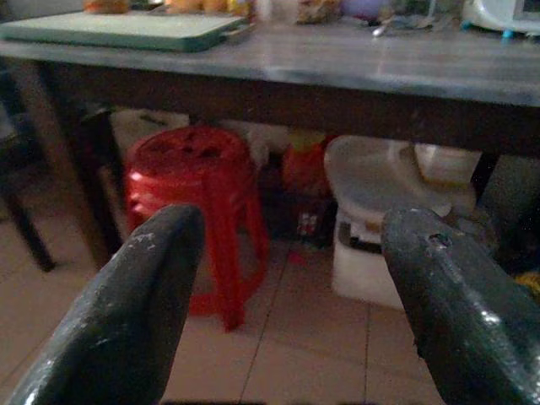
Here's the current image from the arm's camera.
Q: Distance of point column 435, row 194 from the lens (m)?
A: Looks like 0.896 meters.
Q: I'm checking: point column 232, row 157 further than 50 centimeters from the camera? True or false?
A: True.
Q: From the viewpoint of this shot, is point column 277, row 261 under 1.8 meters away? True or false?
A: True.
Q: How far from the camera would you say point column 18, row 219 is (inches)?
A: Somewhere near 35.0 inches.
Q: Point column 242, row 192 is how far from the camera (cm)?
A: Around 76.1 centimeters.
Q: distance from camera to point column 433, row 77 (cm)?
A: 42.8 centimeters from the camera.
